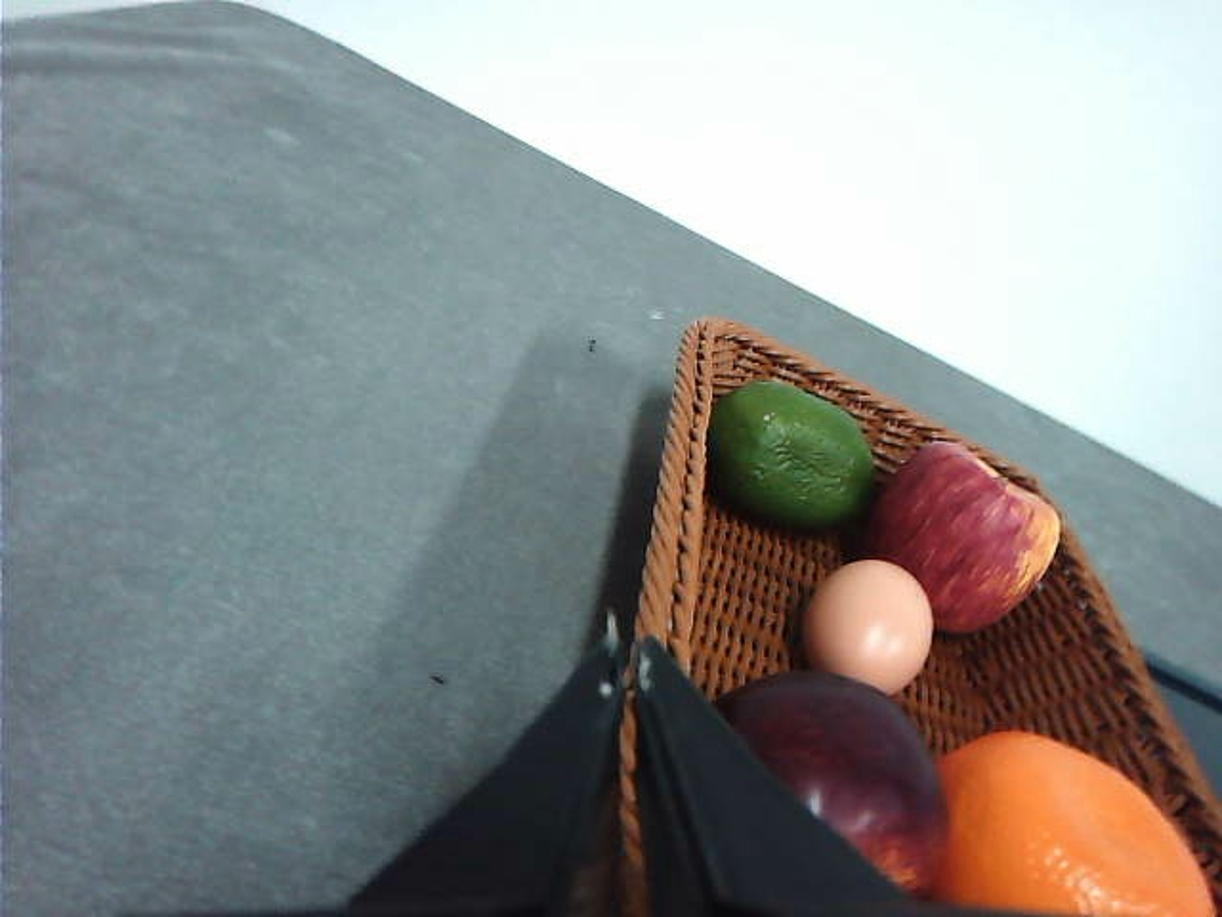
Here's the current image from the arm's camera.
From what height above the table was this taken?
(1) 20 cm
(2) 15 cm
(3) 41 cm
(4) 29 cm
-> (1) 20 cm
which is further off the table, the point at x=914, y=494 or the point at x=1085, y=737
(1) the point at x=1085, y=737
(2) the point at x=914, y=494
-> (2) the point at x=914, y=494
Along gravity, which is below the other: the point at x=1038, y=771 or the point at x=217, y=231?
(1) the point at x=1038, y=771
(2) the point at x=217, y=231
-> (2) the point at x=217, y=231
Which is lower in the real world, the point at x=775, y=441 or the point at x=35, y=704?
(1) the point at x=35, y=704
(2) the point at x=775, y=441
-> (1) the point at x=35, y=704
